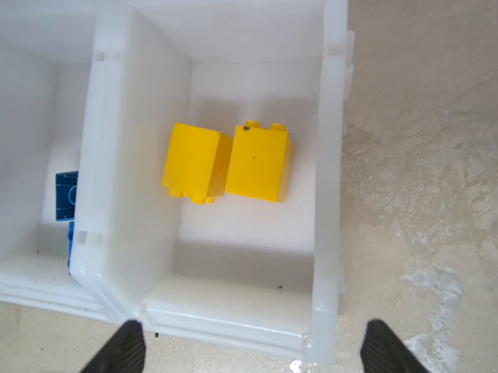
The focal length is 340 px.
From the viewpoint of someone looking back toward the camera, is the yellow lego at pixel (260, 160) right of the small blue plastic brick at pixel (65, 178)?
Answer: no
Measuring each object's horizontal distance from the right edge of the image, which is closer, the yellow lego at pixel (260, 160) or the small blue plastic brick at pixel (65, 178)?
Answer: the yellow lego
